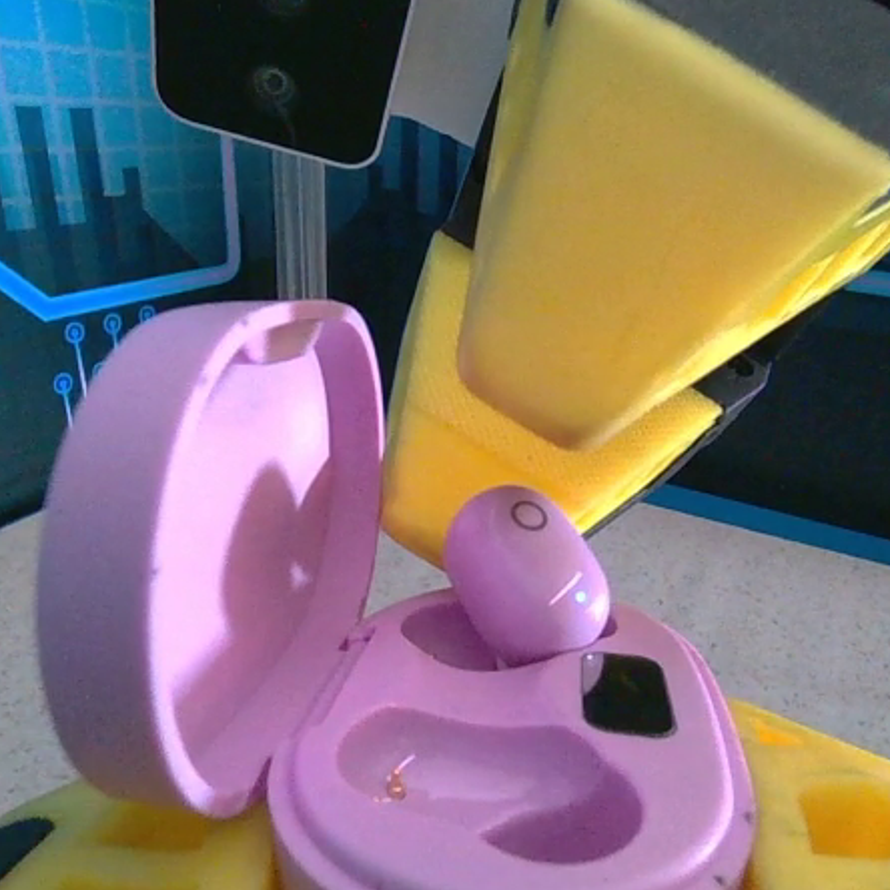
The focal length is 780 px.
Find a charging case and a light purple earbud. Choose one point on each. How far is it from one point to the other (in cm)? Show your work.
Charging case: pixel (564, 796), depth ≈ 6.4 cm
Light purple earbud: pixel (528, 580), depth ≈ 8.1 cm
Difference across the image ≈ 1.5 cm
Depth difference = 8.1 − 6.4 = 1.7 cm
Straight-line distance = √(difference across the image² + depth difference²) = √(1.5² + 1.7²) = 2.3 cm
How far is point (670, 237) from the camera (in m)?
0.07
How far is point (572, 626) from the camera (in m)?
0.08
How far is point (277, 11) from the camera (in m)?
0.13
